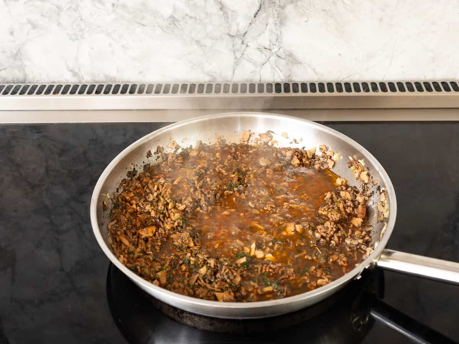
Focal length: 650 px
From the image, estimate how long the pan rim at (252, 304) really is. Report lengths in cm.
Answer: 28.5
